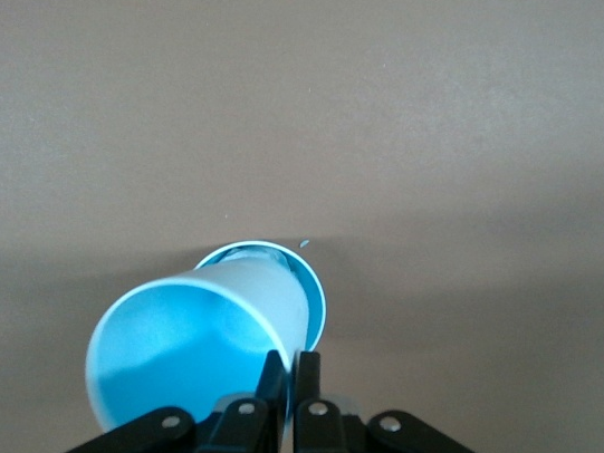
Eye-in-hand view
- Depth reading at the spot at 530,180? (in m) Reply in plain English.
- It's 0.319 metres away.
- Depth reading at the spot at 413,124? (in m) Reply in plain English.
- It's 0.306 metres away.
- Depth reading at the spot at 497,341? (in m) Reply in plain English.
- It's 0.330 metres away.
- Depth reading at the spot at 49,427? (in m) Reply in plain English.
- It's 0.305 metres away.
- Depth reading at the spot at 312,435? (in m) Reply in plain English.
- It's 0.108 metres away.
